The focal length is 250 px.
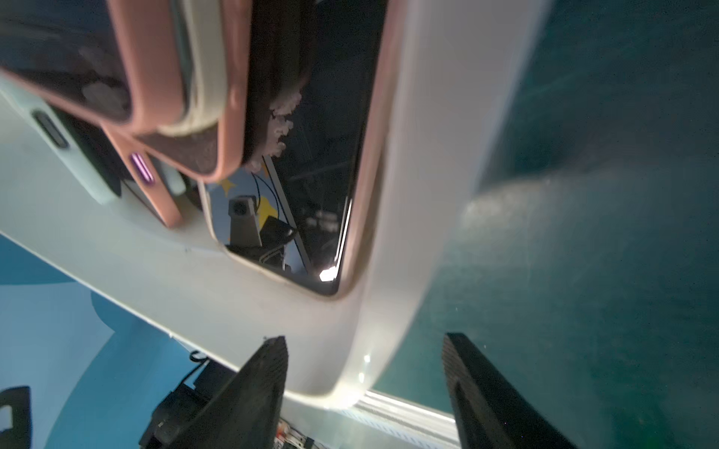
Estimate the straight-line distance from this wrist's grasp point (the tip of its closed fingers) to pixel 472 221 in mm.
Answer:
72

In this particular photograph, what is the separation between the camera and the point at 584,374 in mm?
146

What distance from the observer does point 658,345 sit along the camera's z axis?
0.382 feet

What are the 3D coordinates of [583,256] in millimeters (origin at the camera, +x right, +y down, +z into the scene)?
(95, 17, 106)

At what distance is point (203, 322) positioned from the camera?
131 mm

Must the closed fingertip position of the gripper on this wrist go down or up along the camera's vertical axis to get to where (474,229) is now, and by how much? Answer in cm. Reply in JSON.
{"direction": "up", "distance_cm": 4.5}

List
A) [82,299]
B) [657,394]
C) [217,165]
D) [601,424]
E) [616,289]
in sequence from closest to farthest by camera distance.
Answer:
[217,165] → [616,289] → [657,394] → [601,424] → [82,299]

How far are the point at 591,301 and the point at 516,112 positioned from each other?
9.4cm

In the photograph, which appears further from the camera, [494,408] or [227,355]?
[227,355]

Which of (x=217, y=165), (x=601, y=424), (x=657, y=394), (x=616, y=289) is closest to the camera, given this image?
(x=217, y=165)

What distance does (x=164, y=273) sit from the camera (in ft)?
0.484

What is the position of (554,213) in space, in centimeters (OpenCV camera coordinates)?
(7.8, -0.1, 10.1)

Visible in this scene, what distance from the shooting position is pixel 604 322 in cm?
12.0

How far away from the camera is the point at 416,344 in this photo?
0.197m

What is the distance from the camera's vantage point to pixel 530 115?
0.281 ft

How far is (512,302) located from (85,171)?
0.250 metres

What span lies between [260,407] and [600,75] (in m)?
0.136

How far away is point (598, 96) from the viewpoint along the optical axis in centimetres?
7.6

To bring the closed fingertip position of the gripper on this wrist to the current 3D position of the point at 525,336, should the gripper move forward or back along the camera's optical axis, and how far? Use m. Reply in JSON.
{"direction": "forward", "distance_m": 0.052}

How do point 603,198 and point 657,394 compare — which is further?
point 657,394

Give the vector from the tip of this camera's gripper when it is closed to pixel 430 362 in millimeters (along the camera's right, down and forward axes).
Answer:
(53, 61, 111)

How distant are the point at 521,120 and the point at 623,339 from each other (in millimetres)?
118

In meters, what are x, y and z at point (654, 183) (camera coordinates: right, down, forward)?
(0.098, -0.009, 0.083)

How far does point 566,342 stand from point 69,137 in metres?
0.284

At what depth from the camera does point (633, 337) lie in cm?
11.9

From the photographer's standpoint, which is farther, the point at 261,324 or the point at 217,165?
the point at 261,324

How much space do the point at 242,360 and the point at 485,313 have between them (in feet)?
0.438
